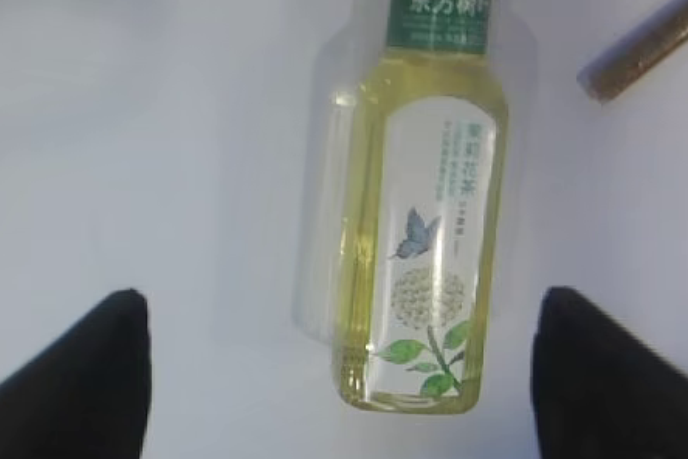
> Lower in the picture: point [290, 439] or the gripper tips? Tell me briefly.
In the picture, point [290, 439] appears lower than the gripper tips.
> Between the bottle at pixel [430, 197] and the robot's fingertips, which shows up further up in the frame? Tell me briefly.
In the frame, the bottle at pixel [430, 197] appears further up.
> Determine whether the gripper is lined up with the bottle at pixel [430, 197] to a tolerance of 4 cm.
No
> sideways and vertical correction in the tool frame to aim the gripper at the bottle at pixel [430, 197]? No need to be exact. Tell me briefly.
It's 3 cm to the right and 5 cm down.
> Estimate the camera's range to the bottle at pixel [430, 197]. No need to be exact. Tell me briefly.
About 29 cm from the camera.
